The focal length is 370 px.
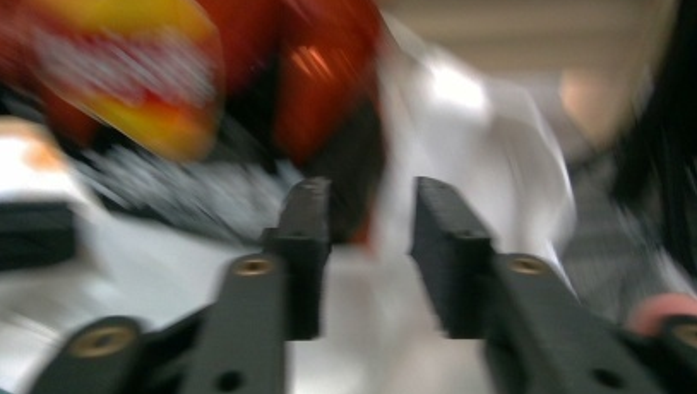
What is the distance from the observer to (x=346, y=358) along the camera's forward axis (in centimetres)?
18.3

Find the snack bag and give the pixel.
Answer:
(199,69)

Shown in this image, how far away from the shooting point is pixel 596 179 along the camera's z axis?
1419 millimetres

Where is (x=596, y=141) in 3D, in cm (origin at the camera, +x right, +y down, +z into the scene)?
(108.0, -24.2, 160.8)

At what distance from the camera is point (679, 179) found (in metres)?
1.087

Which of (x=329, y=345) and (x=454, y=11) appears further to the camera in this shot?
(x=454, y=11)

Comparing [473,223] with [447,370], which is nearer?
[473,223]

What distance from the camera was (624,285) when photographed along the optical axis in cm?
103.6

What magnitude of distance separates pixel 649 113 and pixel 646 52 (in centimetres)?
40.5

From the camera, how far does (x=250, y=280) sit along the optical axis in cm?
6.7

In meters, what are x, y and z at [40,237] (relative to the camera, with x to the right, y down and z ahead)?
(-0.132, 0.017, 0.158)

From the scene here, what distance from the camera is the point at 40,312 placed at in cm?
20.7

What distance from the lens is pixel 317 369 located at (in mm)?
181

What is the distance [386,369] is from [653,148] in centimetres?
134.0

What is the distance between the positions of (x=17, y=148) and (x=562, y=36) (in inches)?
61.87

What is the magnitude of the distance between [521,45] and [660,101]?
507 millimetres

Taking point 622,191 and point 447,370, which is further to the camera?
point 622,191

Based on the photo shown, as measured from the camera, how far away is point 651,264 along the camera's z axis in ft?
3.536
